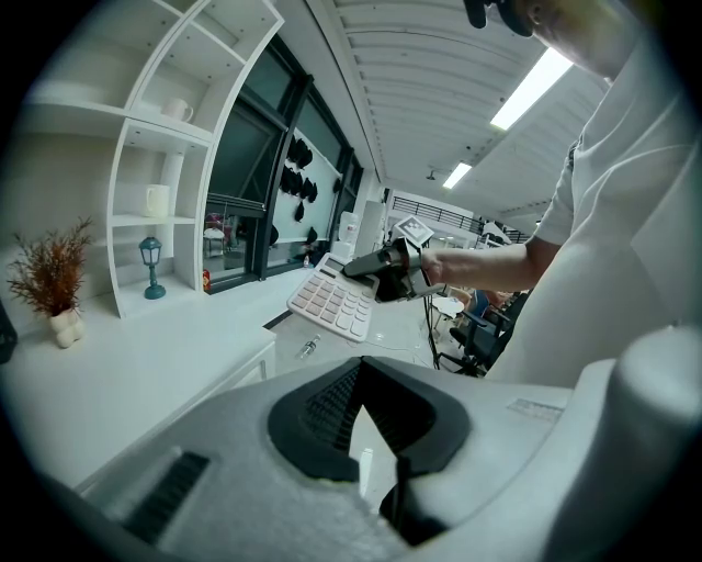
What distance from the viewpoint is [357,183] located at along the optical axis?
139.35 inches

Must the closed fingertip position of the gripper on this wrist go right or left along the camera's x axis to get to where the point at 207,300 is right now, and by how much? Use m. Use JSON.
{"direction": "left", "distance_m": 0.502}

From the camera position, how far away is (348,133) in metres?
2.168

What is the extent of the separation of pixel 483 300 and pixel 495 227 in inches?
156.75

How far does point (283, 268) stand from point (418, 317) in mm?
2158

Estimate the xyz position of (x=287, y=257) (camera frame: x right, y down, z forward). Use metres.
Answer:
(-0.934, -0.310, 2.228)

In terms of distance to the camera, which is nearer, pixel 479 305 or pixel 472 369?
pixel 472 369

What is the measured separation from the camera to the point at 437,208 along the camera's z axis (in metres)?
5.053

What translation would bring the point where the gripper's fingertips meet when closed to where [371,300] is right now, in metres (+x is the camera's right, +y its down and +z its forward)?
(0.022, -0.017, 0.177)

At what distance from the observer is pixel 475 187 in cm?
295.9

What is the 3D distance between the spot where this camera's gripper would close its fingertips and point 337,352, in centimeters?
148.7

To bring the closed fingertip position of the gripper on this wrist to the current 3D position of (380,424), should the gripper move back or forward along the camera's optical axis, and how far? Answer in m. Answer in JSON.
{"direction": "back", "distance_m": 0.026}

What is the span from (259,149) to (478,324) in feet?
7.864

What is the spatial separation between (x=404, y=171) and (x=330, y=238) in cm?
264.2

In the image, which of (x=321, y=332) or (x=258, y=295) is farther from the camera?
(x=321, y=332)

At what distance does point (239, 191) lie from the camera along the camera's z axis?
119.5cm

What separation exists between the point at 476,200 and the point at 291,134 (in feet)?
15.075

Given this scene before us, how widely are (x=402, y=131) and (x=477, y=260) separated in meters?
3.017

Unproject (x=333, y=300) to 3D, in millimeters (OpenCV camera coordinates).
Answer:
(-31, 32, 252)

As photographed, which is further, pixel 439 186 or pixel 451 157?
pixel 439 186

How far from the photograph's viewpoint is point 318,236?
272.0 cm

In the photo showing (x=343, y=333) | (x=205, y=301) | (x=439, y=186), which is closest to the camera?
(x=343, y=333)

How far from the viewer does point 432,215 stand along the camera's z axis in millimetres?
5173

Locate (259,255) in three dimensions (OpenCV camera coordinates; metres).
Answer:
(-0.945, -0.241, 1.511)

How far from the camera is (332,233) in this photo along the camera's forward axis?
302.2cm

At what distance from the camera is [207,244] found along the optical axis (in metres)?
1.085

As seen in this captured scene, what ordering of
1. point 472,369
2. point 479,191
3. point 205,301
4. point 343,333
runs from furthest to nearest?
point 479,191
point 472,369
point 205,301
point 343,333
